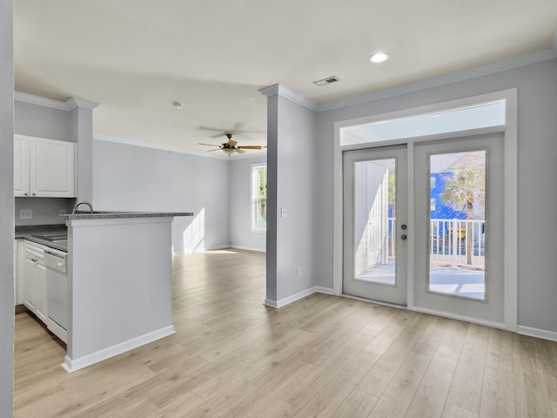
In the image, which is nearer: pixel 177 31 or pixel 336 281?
pixel 177 31

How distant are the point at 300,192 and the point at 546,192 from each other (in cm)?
260

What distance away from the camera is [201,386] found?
84.0 inches

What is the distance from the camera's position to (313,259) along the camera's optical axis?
448cm

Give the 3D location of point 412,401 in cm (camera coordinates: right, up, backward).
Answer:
(87, -125, -199)

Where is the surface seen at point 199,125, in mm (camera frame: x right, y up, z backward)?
(-1453, 1534, -5621)

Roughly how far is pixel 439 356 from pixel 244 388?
1.65 meters

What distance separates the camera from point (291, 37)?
269cm

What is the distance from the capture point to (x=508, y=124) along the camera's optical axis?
10.0ft

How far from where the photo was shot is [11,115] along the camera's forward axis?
0.81m

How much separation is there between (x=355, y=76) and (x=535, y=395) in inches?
127

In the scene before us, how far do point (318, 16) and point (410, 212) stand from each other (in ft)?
7.88

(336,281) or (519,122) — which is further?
(336,281)

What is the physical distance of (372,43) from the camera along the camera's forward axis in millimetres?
2793

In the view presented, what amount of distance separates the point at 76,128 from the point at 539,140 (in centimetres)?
552

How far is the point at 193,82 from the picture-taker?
3.66 metres

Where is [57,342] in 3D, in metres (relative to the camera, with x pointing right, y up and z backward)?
(-2.03, -1.23, -2.80)

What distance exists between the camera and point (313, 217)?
4.48m

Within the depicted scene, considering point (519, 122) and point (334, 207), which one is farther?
point (334, 207)

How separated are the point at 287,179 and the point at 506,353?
2.79m

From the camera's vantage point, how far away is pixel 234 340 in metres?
2.86

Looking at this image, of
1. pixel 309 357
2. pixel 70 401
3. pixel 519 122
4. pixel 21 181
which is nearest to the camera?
pixel 70 401

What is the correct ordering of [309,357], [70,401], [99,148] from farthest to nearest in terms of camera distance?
[99,148] > [309,357] > [70,401]
